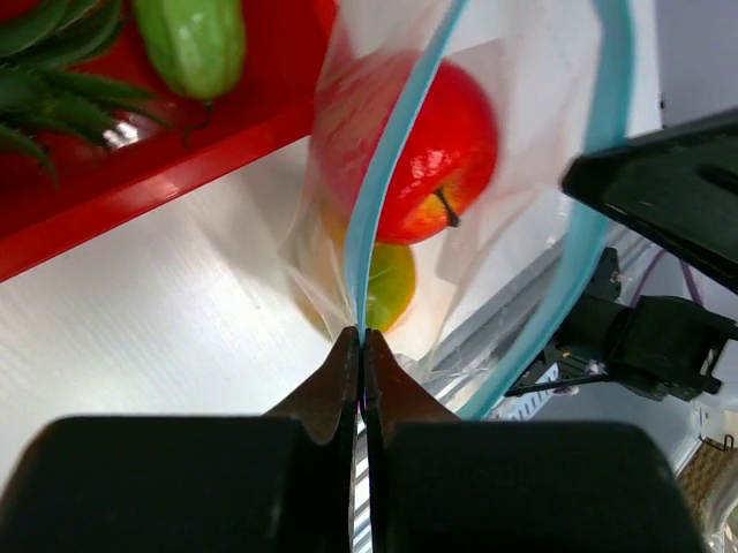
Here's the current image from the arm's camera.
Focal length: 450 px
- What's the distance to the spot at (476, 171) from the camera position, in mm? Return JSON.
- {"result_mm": 180}
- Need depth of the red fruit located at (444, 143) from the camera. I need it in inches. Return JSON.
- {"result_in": 6.5}
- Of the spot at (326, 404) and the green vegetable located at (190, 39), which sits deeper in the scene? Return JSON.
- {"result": "green vegetable located at (190, 39)"}
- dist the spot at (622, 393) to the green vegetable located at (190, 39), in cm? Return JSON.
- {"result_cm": 66.1}
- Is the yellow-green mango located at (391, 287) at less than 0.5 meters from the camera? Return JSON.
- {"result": true}
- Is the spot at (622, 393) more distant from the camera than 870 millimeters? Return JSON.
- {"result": false}
